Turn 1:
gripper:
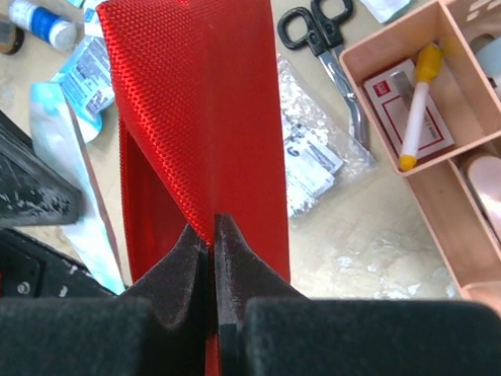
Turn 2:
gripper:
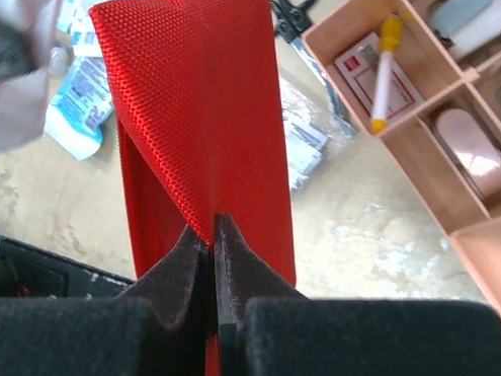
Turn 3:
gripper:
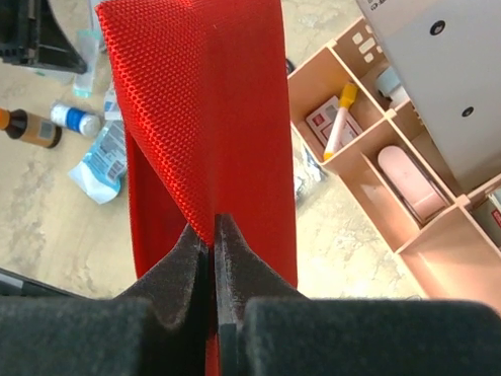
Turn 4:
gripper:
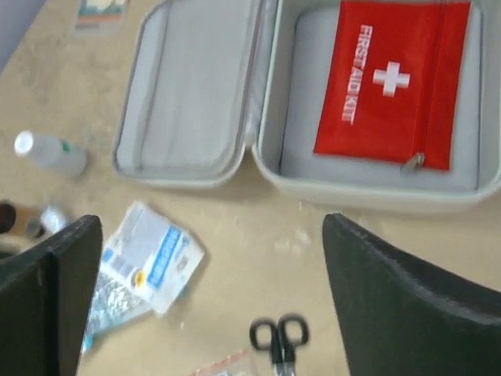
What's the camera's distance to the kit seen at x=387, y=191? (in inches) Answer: 15.9 inches
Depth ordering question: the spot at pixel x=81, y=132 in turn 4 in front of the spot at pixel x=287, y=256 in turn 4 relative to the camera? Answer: no
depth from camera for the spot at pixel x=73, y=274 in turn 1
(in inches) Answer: 18.3 inches
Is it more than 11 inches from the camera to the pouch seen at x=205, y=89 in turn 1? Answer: no
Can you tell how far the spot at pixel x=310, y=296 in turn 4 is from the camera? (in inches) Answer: 18.9 inches
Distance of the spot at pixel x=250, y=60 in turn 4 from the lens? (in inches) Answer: 17.8 inches
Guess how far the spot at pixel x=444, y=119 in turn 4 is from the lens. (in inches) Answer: 18.2 inches
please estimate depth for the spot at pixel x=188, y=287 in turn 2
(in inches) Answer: 3.3 inches
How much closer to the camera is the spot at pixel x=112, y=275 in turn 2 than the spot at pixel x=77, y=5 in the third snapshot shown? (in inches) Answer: 7.4 inches
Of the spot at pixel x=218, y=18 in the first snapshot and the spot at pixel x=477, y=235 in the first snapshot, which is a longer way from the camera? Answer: the spot at pixel x=477, y=235 in the first snapshot
